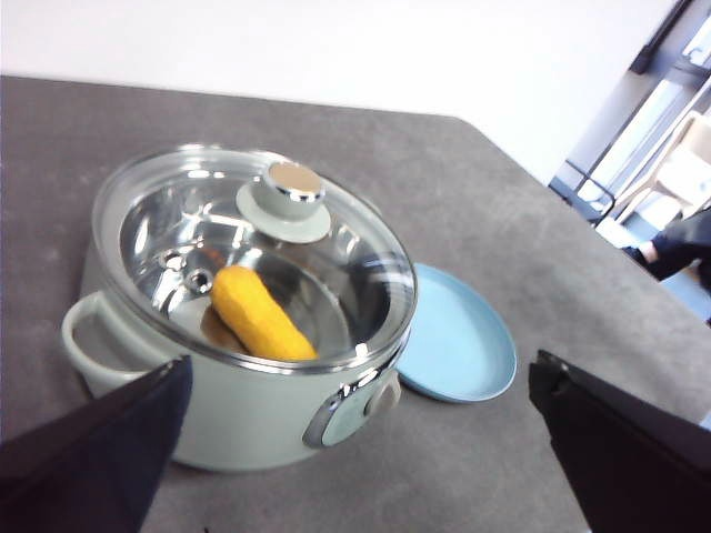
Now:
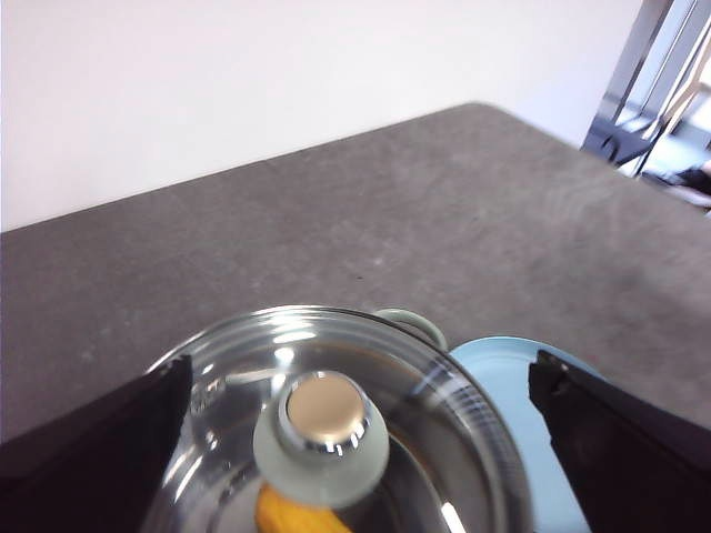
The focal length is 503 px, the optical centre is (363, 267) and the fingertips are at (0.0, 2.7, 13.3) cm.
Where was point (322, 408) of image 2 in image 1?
[292, 179]
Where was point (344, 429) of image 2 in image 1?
[304, 192]
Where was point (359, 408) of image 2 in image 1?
[317, 188]
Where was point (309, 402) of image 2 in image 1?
[285, 174]
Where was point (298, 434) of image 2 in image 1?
[273, 185]
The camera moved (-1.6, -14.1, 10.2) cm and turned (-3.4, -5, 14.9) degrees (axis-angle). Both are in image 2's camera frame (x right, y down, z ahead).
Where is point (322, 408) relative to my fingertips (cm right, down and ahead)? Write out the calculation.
Match in image 1: (292, 179)
Lens distortion: small
Without the rotation = (292, 179) rotated by (3.4, 5, -14.9) degrees = (311, 165)
Parallax in y = 165 - 408 = -243 px
Pixels from centre = 165 - 267 = -102 px
Depth = (focal length × move down - pixels from centre × move ahead) / parallax = (503 × (-14.1) - (-102) × 10.2) / (-243) = (-7092.3 - (-1040.4)) / (-243) = -6051.9 / (-243) = 24.9 cm
Right of the camera = (x - centre x) × depth / focal length = (322 - 363) × 24.9 / 503 = -2.0 cm
Down from the camera = (y - centre y) × depth / focal length = (408 - 267) × 24.9 / 503 = 7.0 cm
From the fingertips = (right, down, depth) - fingertips = (-2.0, 7.0, 24.9) - (0.0, 2.7, 13.3) = (-2.0, 4.3, 11.6) cm
Between the fingers? no
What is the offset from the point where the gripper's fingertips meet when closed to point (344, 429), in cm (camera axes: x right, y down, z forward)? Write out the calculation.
Match in image 1: (304, 192)
Lens distortion: small
Without the rotation = (304, 192) rotated by (3.4, 5, -14.9) degrees = (326, 174)
Parallax in y = 174 - 429 = -255 px
Pixels from centre = 174 - 267 = -93 px
Depth = (focal length × move down - pixels from centre × move ahead) / parallax = (503 × (-14.1) - (-93) × 10.2) / (-255) = (-7092.3 - (-948.6)) / (-255) = -6143.7 / (-255) = 24.1 cm
Right of the camera = (x - centre x) × depth / focal length = (344 - 363) × 24.1 / 503 = -0.9 cm
Down from the camera = (y - centre y) × depth / focal length = (429 - 267) × 24.1 / 503 = 7.8 cm
From the fingertips = (right, down, depth) - fingertips = (-0.9, 7.8, 24.1) - (0.0, 2.7, 13.3) = (-0.9, 5.1, 10.8) cm
Between the fingers? no
